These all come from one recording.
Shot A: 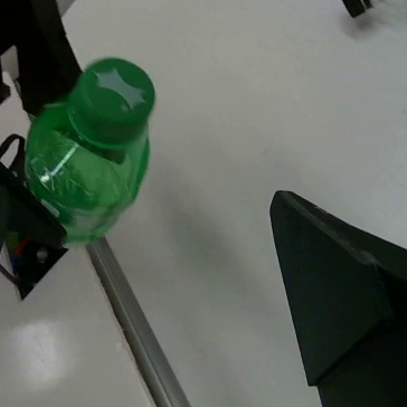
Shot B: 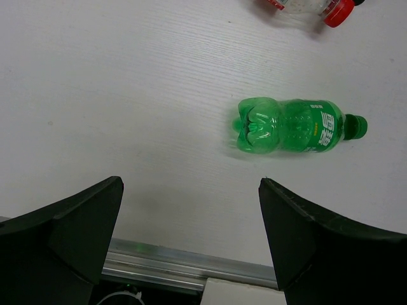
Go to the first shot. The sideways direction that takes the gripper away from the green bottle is right.
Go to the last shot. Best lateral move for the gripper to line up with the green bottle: right.
